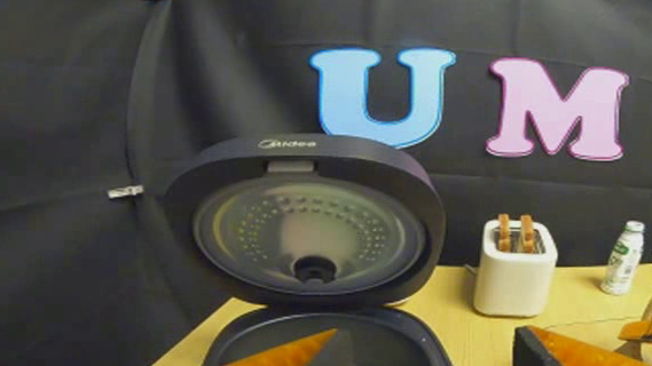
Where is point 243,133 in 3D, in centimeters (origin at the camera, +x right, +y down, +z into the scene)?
(-21.8, -14.4, 92.5)

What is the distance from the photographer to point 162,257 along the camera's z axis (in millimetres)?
1075

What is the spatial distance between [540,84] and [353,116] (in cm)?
45.1

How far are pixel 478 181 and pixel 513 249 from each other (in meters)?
0.27

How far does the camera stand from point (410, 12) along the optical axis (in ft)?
2.47

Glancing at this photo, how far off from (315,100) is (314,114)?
4.1 centimetres

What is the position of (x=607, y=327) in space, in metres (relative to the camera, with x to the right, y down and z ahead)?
(0.462, 0.290, 0.437)

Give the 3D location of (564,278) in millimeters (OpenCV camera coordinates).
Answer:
(528, 252, 670)

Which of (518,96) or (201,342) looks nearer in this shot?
(201,342)

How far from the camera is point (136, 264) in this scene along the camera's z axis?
1.01 m

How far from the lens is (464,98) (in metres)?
0.77

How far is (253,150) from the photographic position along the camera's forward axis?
25.0 cm

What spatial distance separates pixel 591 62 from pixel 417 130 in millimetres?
475

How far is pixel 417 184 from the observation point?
9.99 inches

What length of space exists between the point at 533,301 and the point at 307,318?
402 millimetres

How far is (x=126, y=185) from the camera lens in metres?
0.98

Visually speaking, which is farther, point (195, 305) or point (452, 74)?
point (195, 305)

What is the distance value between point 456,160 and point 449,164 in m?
0.02

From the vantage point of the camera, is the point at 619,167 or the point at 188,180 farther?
the point at 619,167

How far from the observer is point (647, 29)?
568 mm

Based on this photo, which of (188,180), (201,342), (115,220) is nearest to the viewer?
(188,180)

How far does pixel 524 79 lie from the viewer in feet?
2.35

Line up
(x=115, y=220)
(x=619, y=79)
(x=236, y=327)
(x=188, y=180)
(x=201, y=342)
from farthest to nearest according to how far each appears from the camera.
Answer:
(x=115, y=220)
(x=619, y=79)
(x=201, y=342)
(x=236, y=327)
(x=188, y=180)
